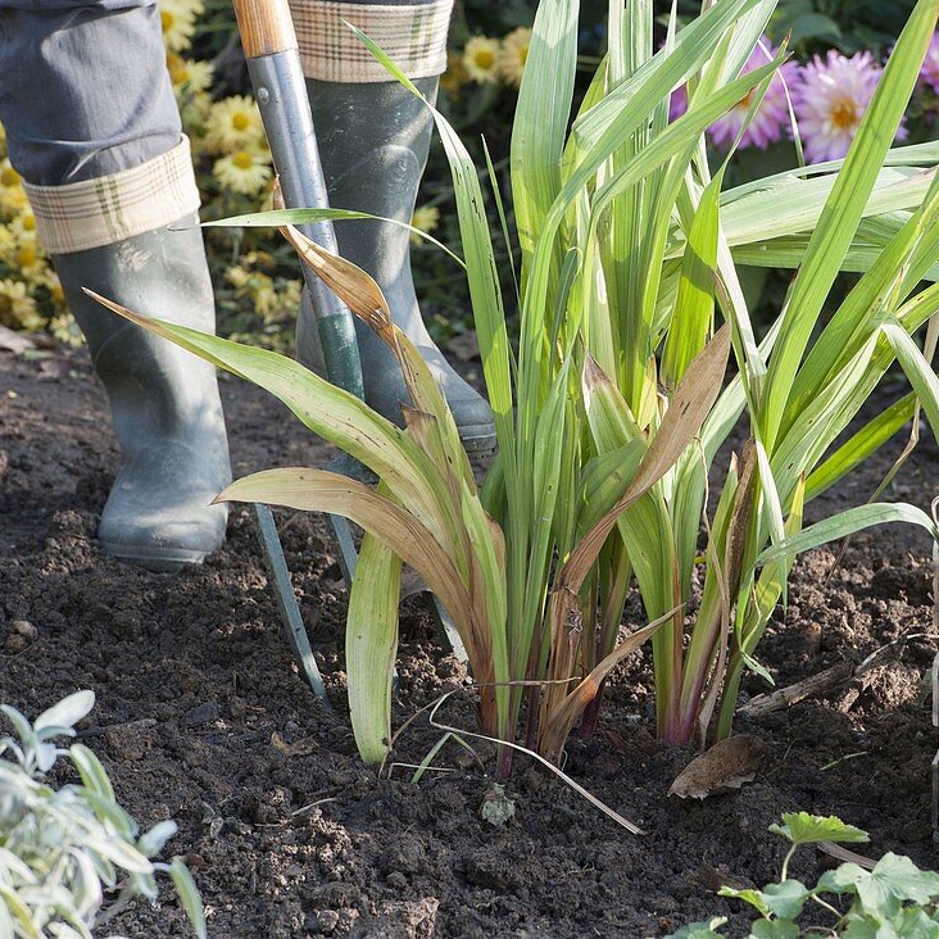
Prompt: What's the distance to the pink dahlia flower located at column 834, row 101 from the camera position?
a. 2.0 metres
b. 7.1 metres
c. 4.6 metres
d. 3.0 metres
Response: a

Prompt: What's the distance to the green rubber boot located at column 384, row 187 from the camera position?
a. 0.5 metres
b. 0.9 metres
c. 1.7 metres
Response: c

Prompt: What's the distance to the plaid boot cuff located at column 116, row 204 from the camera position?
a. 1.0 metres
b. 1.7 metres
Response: b

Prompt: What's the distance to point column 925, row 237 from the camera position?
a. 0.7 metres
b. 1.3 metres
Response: b

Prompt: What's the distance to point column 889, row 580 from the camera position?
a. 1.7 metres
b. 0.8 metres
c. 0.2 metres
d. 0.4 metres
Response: a

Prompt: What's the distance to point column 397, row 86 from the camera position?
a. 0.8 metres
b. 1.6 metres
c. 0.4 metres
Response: b

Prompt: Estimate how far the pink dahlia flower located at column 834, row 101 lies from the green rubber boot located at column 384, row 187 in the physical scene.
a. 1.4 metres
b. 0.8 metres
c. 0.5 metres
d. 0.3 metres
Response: c

